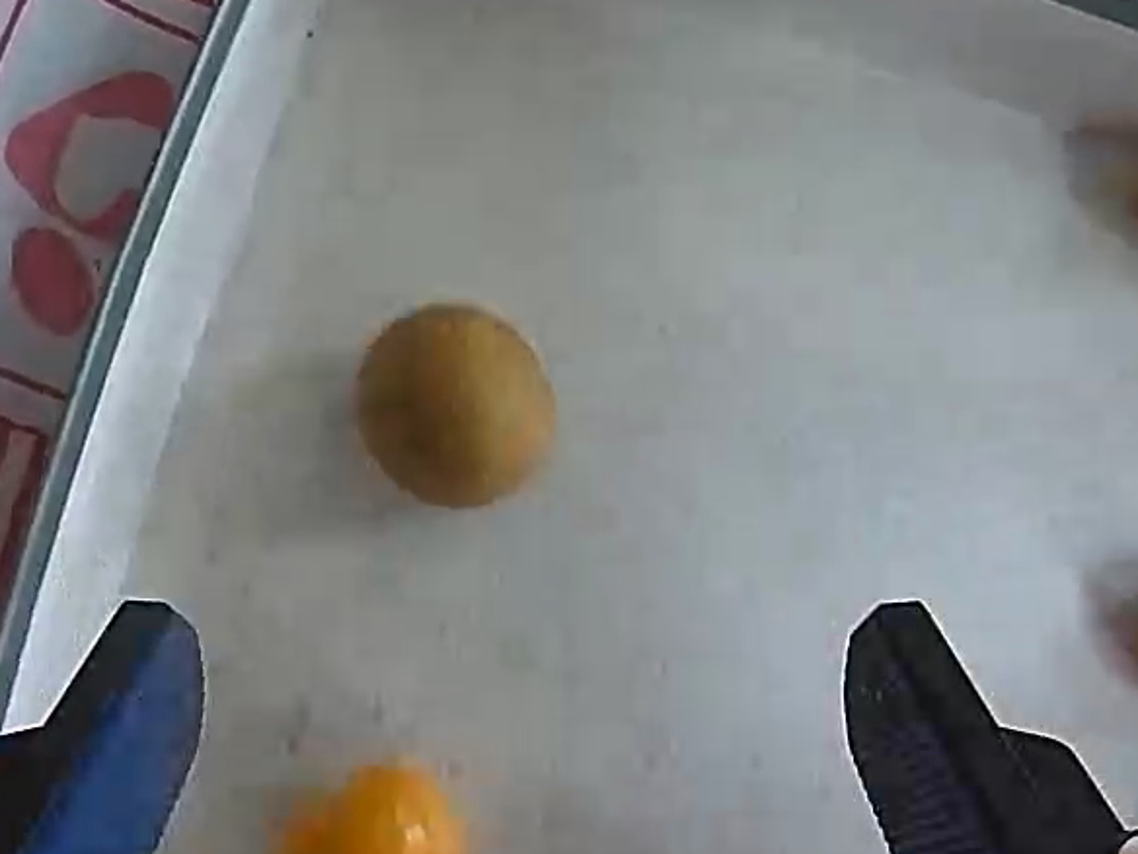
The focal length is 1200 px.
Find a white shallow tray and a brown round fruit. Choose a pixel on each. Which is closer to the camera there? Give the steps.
White shallow tray: at (797, 178), depth ≈ 18.3 cm
Brown round fruit: at (451, 388), depth ≈ 15.0 cm
Depths: 15.0 < 18.3
Closer to the camera: brown round fruit
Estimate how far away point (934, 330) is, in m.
0.177
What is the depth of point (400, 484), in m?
0.158
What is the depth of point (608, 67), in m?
0.189
